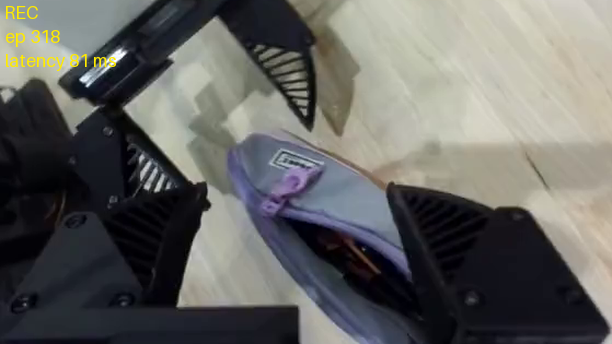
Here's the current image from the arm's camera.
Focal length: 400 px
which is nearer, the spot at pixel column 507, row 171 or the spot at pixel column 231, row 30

spot at pixel column 231, row 30

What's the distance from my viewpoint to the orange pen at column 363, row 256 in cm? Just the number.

29.5

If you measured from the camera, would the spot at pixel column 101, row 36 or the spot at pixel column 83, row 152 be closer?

spot at pixel column 101, row 36

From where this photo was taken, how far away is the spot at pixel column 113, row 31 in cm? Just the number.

22.1

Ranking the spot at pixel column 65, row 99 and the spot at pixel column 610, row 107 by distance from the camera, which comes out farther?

spot at pixel column 65, row 99

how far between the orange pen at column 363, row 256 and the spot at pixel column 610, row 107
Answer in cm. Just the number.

20.8

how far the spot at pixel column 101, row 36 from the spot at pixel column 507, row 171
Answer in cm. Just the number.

29.9

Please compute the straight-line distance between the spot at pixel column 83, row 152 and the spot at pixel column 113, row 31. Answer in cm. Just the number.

8.2

